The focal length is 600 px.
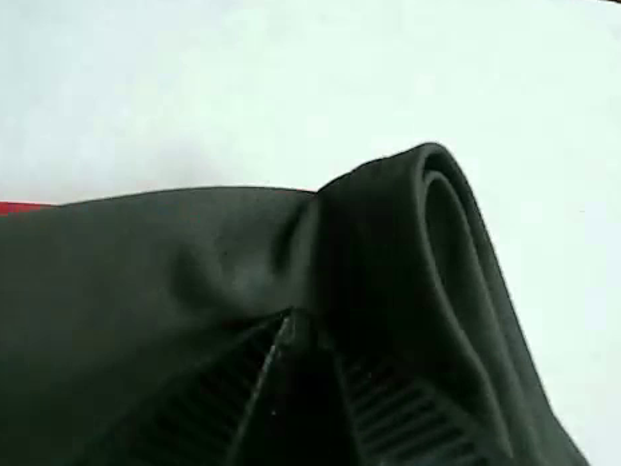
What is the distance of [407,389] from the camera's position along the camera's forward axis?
0.347 ft

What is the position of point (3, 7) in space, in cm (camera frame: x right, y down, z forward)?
(-9.9, -7.3, 20.3)

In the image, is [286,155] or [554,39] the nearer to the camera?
[286,155]

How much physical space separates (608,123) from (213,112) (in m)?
0.173

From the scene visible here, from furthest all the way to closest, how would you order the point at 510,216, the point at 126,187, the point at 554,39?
the point at 554,39, the point at 510,216, the point at 126,187

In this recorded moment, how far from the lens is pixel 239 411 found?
0.101m

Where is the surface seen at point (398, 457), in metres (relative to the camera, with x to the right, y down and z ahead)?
(0.013, 0.034, 0.089)

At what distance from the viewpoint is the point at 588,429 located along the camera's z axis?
0.200m

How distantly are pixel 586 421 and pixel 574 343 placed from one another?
0.088 feet

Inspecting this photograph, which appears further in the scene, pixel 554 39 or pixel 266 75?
pixel 554 39

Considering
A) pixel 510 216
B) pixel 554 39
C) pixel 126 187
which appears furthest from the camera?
pixel 554 39

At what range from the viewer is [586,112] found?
260 millimetres

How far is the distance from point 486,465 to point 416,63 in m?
0.189

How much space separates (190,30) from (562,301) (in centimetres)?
16.7

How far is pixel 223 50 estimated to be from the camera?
22.0 cm

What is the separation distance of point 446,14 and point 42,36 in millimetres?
160

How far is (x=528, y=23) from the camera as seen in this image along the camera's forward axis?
0.273m

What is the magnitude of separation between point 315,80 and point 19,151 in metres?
0.103

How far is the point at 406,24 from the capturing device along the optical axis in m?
0.251

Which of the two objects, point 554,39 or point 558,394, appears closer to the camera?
point 558,394

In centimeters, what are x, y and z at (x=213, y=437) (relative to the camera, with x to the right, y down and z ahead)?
(-1.5, 3.2, 9.5)

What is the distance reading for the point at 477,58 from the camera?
255mm

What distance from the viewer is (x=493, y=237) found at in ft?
0.722
